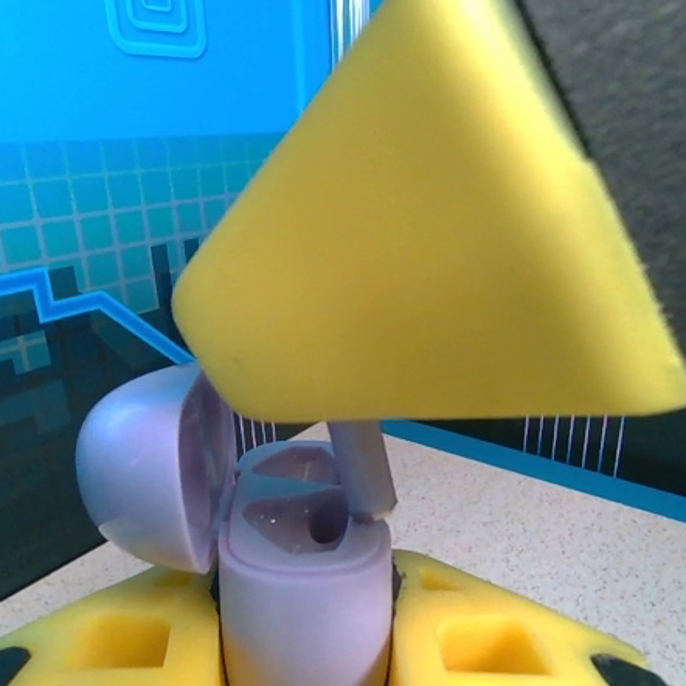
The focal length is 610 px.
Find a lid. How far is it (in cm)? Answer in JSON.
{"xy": [155, 455], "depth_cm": 6.4}
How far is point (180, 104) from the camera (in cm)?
62.6
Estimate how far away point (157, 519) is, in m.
0.064
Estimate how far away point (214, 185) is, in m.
0.677
